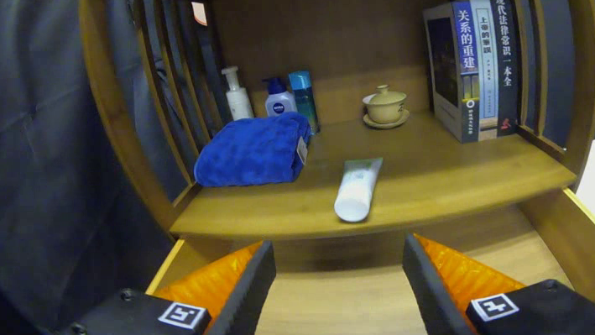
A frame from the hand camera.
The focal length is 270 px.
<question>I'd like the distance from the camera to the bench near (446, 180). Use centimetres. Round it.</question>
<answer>Maybe 33 cm.</answer>
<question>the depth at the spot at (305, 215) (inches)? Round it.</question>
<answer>I'd say 13 in.</answer>
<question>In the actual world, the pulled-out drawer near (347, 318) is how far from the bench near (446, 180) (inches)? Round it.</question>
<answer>My estimate is 10 in.</answer>
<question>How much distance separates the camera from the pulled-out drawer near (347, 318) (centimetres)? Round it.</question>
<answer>Somewhere near 31 cm.</answer>
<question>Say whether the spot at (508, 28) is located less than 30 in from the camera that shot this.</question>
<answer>Yes.</answer>
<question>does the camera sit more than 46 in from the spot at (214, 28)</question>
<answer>No.</answer>
